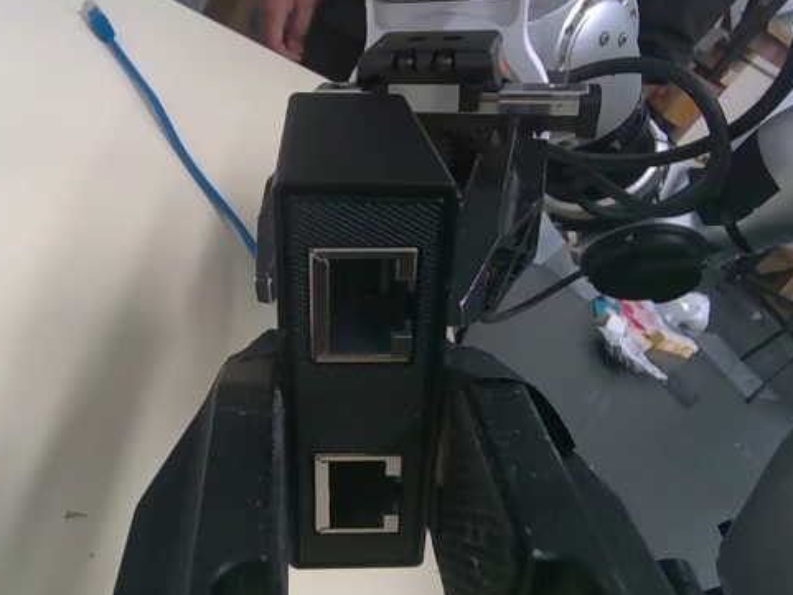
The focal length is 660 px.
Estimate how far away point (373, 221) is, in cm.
7.6
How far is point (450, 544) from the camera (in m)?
0.077
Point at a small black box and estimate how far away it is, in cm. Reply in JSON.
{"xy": [366, 192], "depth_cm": 7.6}
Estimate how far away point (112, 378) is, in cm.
23.8
